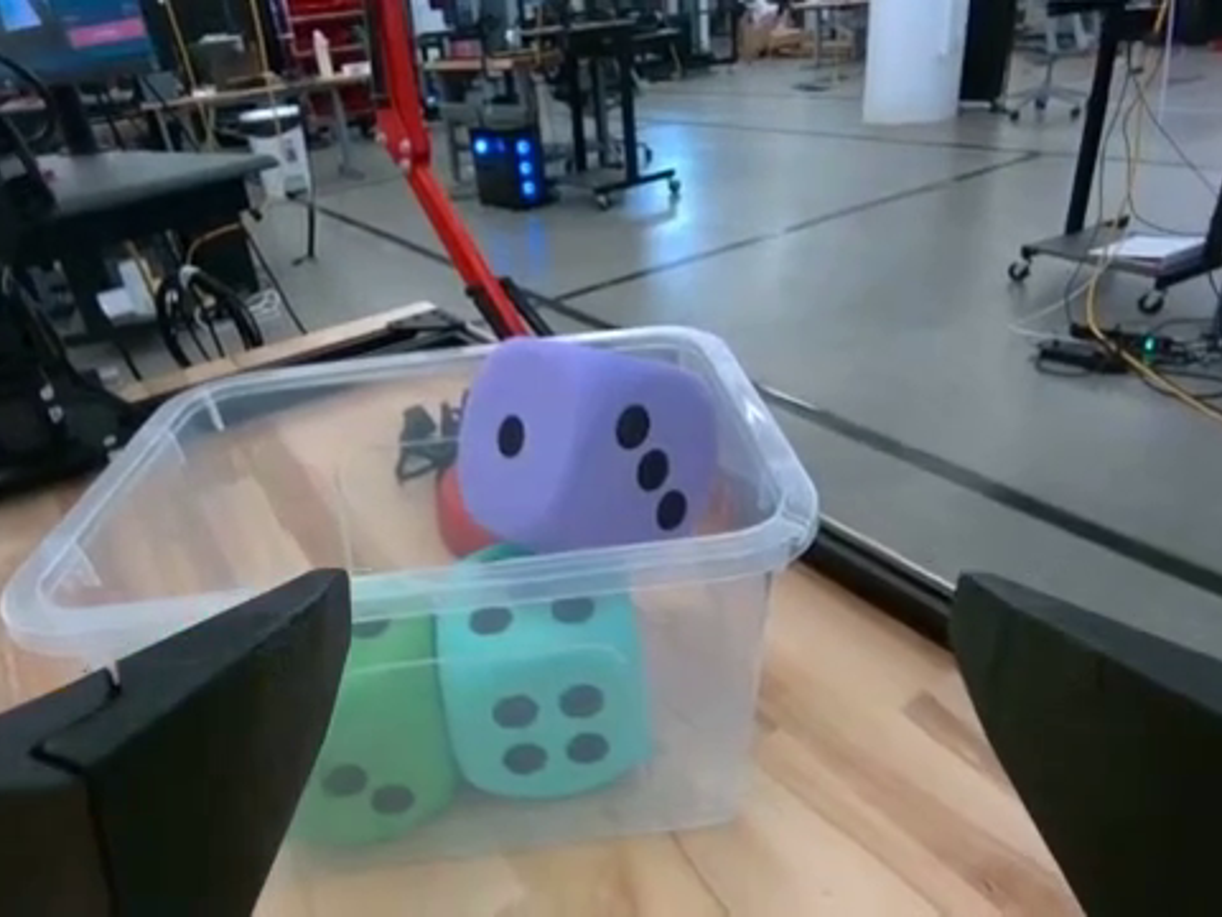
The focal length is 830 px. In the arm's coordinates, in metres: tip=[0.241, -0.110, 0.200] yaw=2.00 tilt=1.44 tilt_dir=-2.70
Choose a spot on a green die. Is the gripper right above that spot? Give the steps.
Green die: at (380, 788)
Going straight down, the gripper lands: below the picture
Error right in the picture ≈ -0.099 m
Error up in the picture ≈ 0.123 m
Picture right, in the arm's axes = (cos(yaw), sin(yaw)) = (cos(2.00), sin(2.00)) = (-0.416, 0.909)
Picture up, in the arm's axes = (-sin(yaw), cos(yaw)) = (-0.909, -0.416)
Move = error right · picture right + error up · picture up = -0.099 · (-0.416, 0.909) + 0.123 · (-0.909, -0.416) = (-0.071, -0.141) m
New position = tip + move = (0.241, -0.110) + (-0.071, -0.141) = (0.170, -0.251) m
Length of the move = √((-0.071)² + (-0.141)²) = 0.158 m
Lined up (within 0.02 m)? 0.158 ≥ 0.02, so no
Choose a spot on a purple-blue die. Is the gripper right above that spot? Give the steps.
Purple-blue die: at (589, 421)
Going straight down, the gripper lands: below the picture
Error right in the picture ≈ -0.011 m
Error up in the picture ≈ 0.185 m
Picture right, in the arm's axes = (cos(yaw), sin(yaw)) = (cos(2.00), sin(2.00)) = (-0.416, 0.909)
Picture up, in the arm's axes = (-sin(yaw), cos(yaw)) = (-0.909, -0.416)
Move = error right · picture right + error up · picture up = -0.011 · (-0.416, 0.909) + 0.185 · (-0.909, -0.416) = (-0.164, -0.087) m
New position = tip + move = (0.241, -0.110) + (-0.164, -0.087) = (0.077, -0.197) m
Length of the move = √((-0.164)² + (-0.087)²) = 0.186 m
Lined up (within 0.02 m)? 0.186 ≥ 0.02, so no
